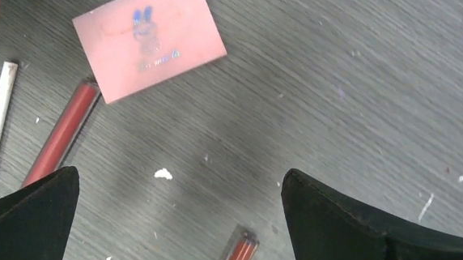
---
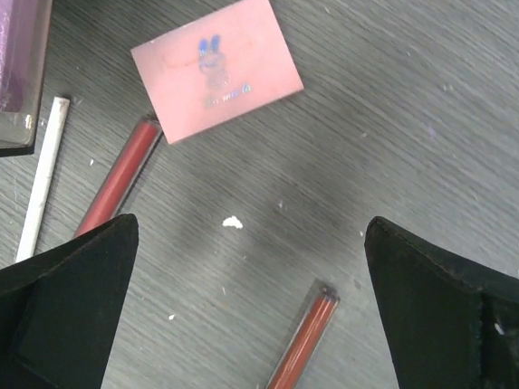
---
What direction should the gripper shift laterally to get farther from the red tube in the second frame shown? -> right
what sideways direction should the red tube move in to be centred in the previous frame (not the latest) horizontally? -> right
